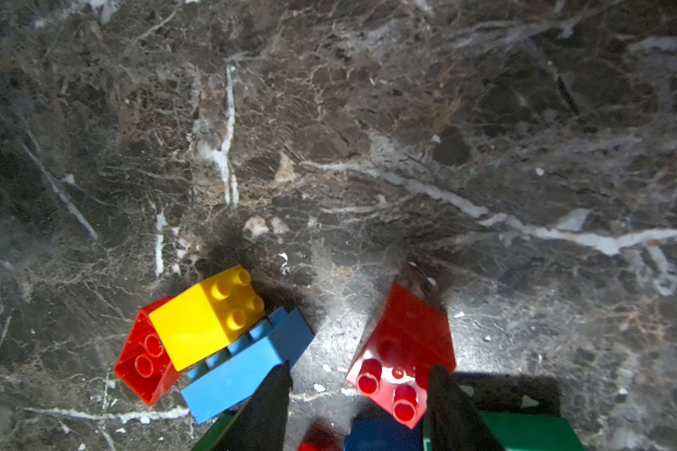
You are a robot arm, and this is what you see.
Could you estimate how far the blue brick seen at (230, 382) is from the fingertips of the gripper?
76 millimeters
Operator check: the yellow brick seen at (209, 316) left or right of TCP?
left
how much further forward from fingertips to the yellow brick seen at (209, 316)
35 millimeters
